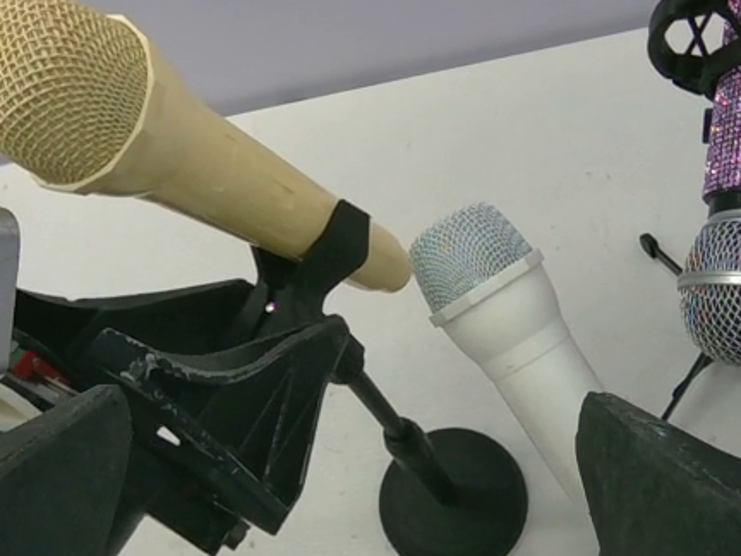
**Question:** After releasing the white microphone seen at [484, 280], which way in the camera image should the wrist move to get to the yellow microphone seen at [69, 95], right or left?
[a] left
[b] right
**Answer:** [a]

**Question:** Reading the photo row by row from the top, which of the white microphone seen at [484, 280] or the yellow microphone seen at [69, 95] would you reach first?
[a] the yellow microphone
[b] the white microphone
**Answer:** [a]

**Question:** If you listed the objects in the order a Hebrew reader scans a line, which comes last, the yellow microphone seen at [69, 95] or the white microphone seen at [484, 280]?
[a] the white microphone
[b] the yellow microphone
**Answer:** [b]

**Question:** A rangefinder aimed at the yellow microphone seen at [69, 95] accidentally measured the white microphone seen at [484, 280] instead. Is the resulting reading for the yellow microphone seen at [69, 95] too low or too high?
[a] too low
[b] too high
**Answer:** [b]

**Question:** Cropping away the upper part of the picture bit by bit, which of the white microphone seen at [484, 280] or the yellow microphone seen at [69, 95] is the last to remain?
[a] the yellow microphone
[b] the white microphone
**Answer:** [b]

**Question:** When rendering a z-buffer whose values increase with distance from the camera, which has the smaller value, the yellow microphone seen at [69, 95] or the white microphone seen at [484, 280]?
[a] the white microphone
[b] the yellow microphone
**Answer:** [b]

